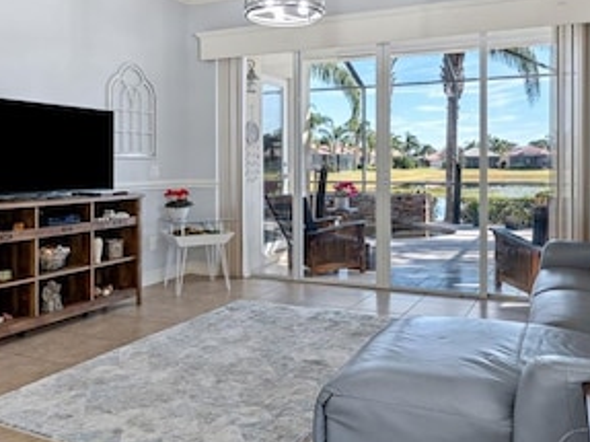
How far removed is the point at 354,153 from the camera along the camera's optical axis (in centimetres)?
534

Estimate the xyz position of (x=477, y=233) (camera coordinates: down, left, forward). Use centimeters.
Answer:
(9, -160, 486)

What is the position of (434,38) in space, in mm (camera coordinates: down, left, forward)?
(-1627, -1245, 4741)

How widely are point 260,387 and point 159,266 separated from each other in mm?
2877

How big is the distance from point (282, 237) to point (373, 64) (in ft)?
6.57

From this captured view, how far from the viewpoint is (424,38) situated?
15.6ft

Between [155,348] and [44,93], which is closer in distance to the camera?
[155,348]

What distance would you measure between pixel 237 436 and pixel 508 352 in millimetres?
1210

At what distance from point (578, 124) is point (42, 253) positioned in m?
4.13

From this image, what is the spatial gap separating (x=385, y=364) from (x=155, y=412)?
1.30m

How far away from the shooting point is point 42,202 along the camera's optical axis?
13.0 feet

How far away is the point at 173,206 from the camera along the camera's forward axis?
5353 mm

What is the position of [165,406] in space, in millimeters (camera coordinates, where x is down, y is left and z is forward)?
(866, 611, 2901)

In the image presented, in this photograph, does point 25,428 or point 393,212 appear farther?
point 393,212

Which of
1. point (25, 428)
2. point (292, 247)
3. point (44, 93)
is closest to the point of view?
point (25, 428)

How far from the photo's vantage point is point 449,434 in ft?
6.13

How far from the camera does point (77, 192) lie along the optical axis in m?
4.49

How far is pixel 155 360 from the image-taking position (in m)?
3.52

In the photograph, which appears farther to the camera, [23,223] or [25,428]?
[23,223]

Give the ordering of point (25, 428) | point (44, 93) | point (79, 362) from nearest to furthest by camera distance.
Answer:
1. point (25, 428)
2. point (79, 362)
3. point (44, 93)

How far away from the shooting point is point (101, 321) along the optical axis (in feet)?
14.5

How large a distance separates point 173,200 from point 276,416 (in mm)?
3021

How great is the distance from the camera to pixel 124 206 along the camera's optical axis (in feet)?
15.7
